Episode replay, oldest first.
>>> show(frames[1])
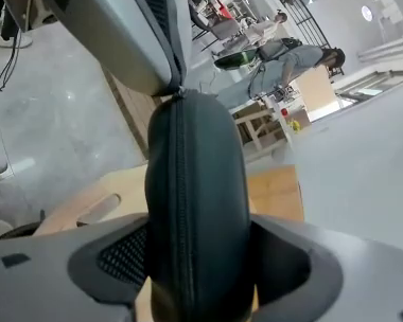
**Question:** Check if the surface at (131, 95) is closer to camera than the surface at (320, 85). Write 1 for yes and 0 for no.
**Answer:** 1

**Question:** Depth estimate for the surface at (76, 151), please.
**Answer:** 0.91 meters

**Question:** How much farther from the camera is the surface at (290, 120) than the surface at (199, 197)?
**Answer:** 1.86 meters

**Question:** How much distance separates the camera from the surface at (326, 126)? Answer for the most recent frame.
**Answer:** 1.71 meters

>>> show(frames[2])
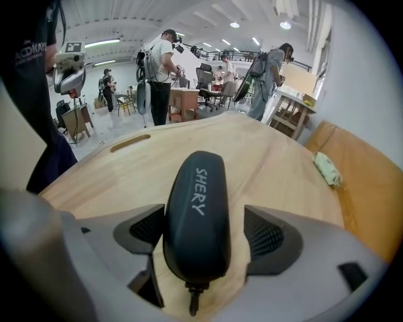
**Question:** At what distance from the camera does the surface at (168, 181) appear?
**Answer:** 0.16 meters

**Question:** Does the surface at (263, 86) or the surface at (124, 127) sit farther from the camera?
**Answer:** the surface at (124, 127)

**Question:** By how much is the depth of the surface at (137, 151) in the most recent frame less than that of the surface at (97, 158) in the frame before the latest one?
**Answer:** 0.82 meters

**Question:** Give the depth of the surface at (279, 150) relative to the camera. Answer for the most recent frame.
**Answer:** 0.31 meters

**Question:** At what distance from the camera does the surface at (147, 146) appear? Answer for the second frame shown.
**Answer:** 0.22 meters

